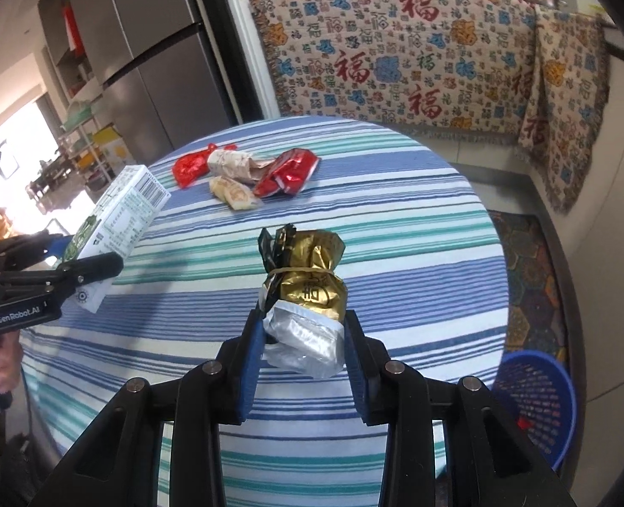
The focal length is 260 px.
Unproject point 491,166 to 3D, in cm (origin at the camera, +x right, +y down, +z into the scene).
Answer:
(69.0, -32.5, 79.1)

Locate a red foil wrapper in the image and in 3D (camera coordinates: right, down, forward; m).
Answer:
(288, 174), at (-0.023, -0.078, 0.250)

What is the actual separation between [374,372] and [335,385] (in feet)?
0.32

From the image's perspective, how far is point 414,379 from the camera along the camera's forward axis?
2.76 inches

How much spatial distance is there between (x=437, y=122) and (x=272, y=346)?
0.91 meters

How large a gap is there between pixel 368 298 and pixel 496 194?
1.00 metres

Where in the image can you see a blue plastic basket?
[534, 403]

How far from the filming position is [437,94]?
0.66 metres

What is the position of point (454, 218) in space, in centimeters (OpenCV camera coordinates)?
(14.4, -3.5, 23.6)

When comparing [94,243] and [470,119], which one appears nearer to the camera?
[94,243]

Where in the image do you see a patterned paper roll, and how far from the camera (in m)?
(237, 163), 0.293 m

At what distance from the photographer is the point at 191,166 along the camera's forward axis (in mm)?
352

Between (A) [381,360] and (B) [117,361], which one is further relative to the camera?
(B) [117,361]

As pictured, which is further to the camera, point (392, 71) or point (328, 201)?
point (392, 71)

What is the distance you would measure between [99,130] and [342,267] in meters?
1.84

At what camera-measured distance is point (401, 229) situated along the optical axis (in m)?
0.24

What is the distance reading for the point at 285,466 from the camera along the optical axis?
12.5 centimetres

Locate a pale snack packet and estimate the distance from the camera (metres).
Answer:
[235,193], 0.272 metres

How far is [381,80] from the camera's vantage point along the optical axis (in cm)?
68.7

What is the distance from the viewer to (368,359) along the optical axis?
8.3cm

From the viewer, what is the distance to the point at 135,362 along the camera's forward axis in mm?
179

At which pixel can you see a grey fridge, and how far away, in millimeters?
(155, 55), 691 millimeters
